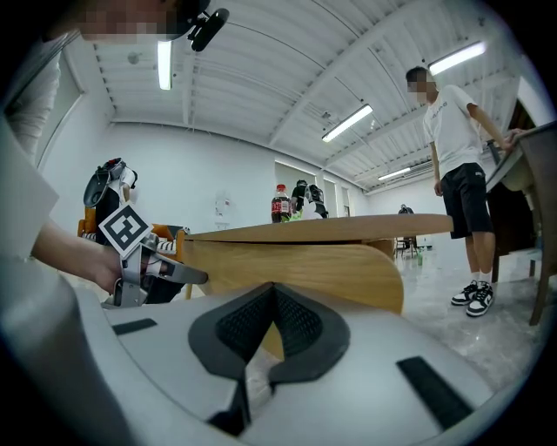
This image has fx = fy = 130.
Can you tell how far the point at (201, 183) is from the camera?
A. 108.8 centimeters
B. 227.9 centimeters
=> B
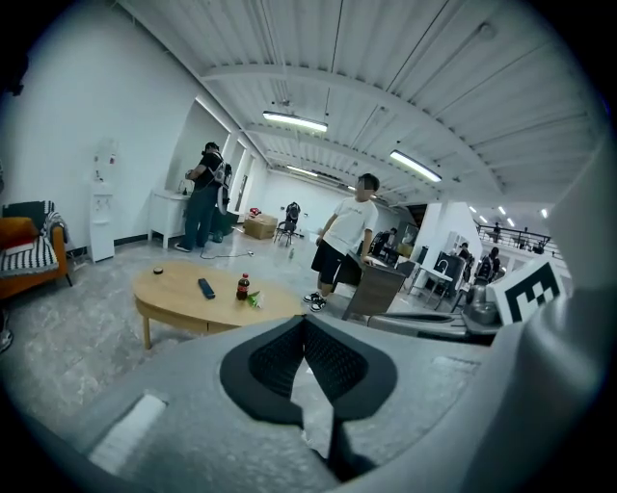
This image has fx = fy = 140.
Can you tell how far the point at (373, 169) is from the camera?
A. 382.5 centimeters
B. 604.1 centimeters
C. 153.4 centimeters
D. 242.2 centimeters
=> A
